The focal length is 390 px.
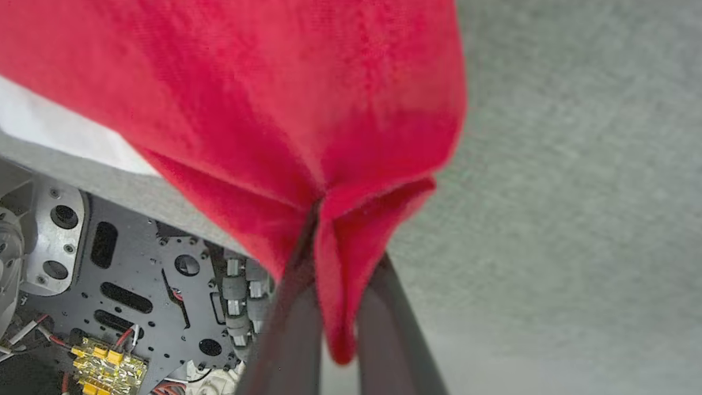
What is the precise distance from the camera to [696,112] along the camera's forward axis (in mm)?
88

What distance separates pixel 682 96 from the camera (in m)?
0.09

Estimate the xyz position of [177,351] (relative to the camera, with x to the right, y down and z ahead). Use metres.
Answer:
(-0.160, 0.142, 0.352)

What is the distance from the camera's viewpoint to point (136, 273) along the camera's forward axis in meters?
0.31

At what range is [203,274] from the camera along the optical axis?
30.8 cm

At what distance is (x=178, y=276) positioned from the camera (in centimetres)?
31.1

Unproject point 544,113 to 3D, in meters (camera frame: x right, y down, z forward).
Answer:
(0.045, -0.020, 0.091)

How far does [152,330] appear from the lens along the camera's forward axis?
0.34 meters

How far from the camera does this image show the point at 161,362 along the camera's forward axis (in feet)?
1.18

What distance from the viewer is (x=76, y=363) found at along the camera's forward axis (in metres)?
0.36

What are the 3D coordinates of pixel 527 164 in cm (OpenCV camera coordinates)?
(4.5, -0.9, 10.1)

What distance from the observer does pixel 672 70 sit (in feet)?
0.28
